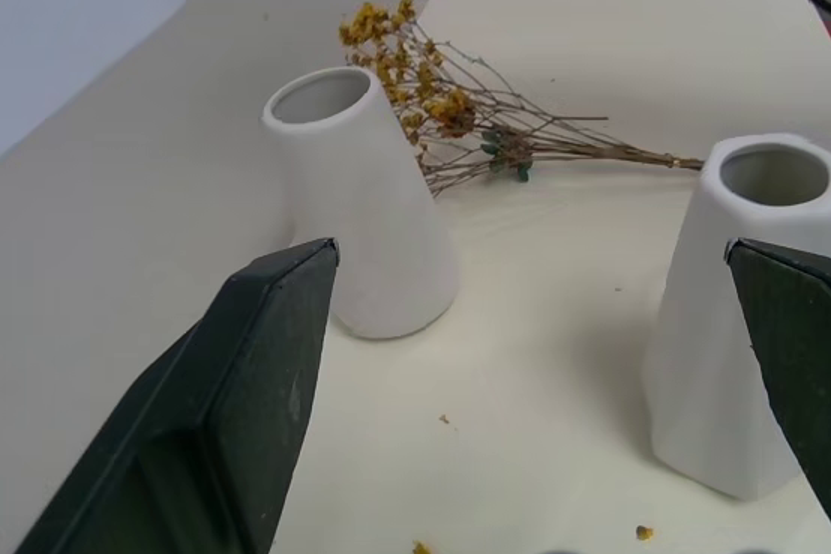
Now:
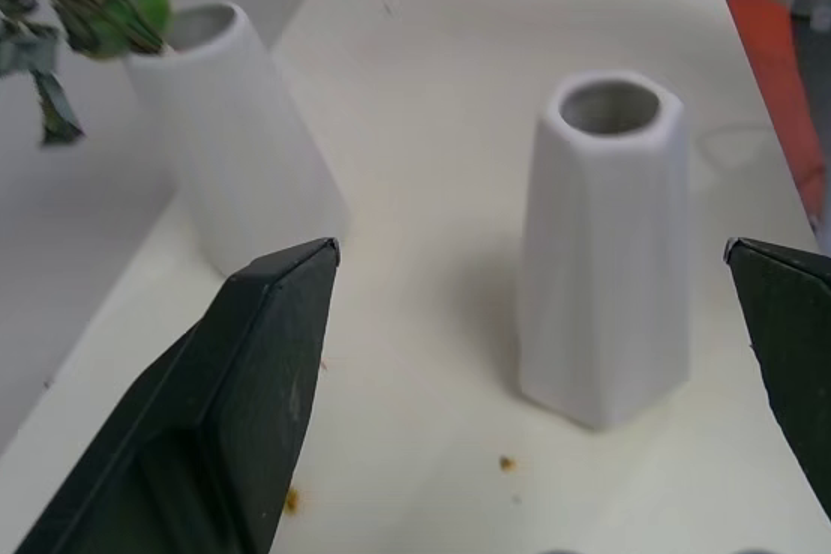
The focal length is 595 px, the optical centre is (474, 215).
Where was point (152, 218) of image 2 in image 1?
hidden
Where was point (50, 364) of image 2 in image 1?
hidden
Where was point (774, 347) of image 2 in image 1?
on the gripper
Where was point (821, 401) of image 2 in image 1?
on the gripper
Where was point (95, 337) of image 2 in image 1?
hidden
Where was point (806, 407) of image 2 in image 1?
on the gripper
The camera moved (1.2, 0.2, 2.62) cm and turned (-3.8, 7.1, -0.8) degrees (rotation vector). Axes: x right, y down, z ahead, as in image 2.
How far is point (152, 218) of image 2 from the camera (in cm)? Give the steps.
In image 1: hidden, so can't triangulate
Estimated depth ≈ 34.1 cm
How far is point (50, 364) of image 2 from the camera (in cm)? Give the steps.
In image 1: hidden, so can't triangulate
Estimated depth ≈ 28.2 cm
